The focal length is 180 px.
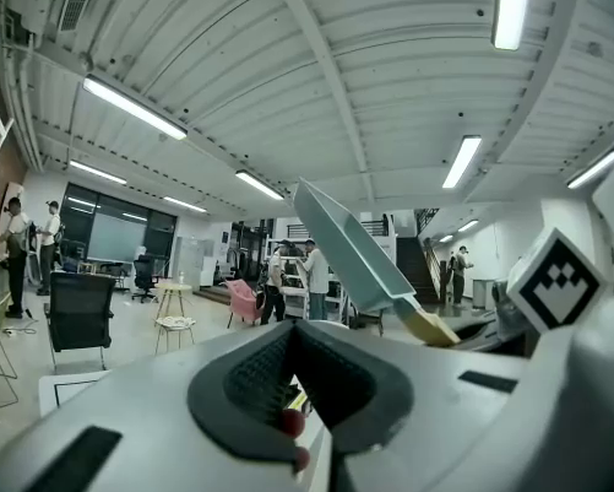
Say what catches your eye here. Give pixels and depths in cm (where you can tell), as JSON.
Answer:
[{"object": "pale green pan", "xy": [349, 248], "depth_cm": 20.3}, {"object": "black chair", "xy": [81, 312]}, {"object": "marker cube", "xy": [561, 280]}]

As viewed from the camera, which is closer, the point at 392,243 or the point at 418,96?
the point at 418,96

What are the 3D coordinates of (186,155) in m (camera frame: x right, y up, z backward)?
(-2.033, 1.538, -2.550)

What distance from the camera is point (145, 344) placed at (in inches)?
71.25

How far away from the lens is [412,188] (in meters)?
3.437

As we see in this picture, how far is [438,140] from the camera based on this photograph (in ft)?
6.592

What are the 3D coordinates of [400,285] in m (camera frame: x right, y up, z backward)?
(0.150, -0.064, -0.286)

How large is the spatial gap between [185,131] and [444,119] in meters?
2.975

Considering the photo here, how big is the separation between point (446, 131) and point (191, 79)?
9.850 ft

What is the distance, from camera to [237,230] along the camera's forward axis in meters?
4.821

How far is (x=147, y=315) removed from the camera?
2.686 metres

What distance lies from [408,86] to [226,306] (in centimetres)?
536.7

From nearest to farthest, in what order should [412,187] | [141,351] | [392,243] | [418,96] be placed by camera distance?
[418,96] → [141,351] → [412,187] → [392,243]

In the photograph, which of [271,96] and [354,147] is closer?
[271,96]

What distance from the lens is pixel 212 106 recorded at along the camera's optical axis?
1.618 meters

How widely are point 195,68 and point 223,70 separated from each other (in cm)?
28.5

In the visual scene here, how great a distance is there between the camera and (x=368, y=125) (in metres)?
1.946

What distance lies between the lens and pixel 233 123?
1.936m
